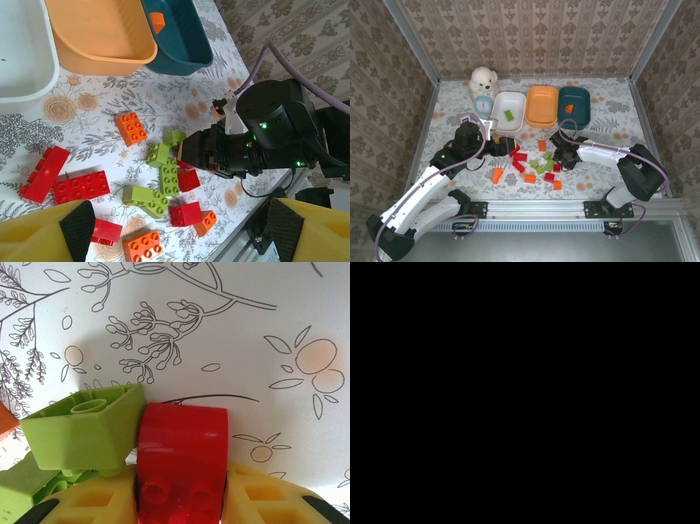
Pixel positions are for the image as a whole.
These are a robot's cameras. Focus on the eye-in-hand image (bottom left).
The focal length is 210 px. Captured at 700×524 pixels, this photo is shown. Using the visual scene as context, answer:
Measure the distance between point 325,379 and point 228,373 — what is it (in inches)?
1.29

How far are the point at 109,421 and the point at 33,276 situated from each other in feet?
0.23

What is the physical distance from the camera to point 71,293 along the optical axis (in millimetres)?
83

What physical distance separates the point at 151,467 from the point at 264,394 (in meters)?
0.05

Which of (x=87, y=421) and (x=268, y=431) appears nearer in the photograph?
(x=87, y=421)

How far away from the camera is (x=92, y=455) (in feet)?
0.22

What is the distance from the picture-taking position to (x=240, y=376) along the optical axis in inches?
3.11

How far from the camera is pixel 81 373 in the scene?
0.307 ft

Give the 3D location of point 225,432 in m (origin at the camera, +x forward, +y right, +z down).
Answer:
(0.074, 0.017, 0.014)

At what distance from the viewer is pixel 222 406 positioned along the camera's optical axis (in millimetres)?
84

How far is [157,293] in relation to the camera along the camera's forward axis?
7.6 centimetres

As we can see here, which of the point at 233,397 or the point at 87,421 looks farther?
the point at 233,397

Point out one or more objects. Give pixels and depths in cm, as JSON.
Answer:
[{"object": "red lego", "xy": [181, 459], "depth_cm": 7.3}]

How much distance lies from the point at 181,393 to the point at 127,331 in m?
0.03

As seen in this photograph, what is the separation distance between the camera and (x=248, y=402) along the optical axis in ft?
0.27

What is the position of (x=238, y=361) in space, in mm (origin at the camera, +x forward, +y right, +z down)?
(77, 23, -11)

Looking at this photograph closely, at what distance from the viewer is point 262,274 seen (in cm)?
6.7
